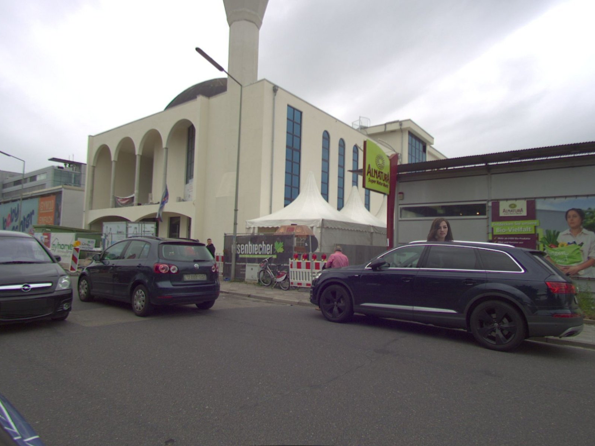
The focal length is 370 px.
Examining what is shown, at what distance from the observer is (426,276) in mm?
6499

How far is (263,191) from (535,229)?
14.6 m

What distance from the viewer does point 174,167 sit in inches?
1224

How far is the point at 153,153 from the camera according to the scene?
128 ft

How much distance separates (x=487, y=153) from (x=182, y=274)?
11553 mm

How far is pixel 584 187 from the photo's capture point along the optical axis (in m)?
12.7

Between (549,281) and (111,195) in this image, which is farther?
(111,195)

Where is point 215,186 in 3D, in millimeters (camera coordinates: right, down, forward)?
(-5662, -2470, 25624)

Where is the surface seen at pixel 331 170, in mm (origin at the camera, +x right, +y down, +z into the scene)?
(2748, -4074, 29617)

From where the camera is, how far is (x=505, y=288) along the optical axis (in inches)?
227

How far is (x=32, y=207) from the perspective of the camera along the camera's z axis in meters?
46.1

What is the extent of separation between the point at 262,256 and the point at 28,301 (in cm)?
928

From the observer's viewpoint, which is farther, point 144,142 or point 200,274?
point 144,142

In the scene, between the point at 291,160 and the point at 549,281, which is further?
the point at 291,160

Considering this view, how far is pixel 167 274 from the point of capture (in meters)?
6.94

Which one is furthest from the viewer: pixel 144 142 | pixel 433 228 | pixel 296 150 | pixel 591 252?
pixel 144 142

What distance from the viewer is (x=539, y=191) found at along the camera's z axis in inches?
533

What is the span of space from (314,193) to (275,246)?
21.8 feet

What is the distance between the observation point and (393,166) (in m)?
14.9

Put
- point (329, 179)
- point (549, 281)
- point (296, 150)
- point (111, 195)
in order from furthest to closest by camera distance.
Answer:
point (111, 195)
point (329, 179)
point (296, 150)
point (549, 281)

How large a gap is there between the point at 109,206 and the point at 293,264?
1047 inches

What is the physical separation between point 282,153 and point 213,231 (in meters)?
7.03

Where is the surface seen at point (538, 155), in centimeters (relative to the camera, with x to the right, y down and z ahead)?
(862, -236, 1334)
